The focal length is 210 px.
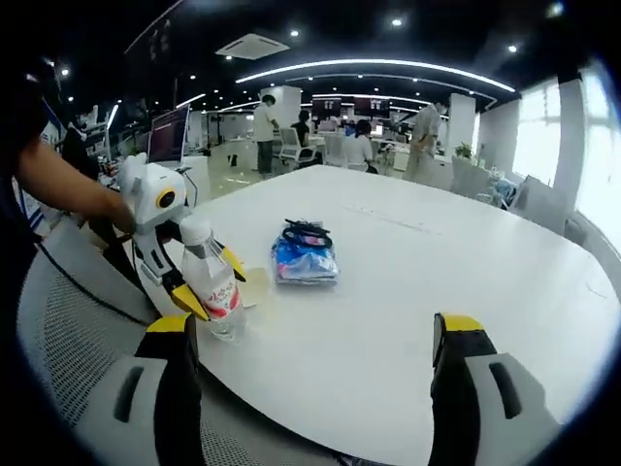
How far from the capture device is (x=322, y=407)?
166mm

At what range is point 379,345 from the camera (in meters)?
0.241

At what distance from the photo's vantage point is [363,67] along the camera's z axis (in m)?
3.710

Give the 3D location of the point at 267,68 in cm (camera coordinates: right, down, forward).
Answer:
(-114.6, -398.0, 380.6)

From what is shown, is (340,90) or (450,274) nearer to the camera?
(450,274)

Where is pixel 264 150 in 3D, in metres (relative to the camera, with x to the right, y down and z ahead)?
(-0.965, -1.547, 3.726)

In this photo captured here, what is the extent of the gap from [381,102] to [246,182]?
2.756m

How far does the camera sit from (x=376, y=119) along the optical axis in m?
2.890

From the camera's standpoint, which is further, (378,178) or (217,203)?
(378,178)

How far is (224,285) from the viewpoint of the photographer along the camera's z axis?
196 mm

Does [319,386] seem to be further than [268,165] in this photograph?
No

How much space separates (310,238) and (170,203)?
0.282 m

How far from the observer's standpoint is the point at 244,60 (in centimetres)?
328.7

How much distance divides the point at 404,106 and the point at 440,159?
3.415 m

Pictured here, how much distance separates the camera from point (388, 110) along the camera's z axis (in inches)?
106.91

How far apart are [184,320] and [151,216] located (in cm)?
15.5

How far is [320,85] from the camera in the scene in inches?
198.87

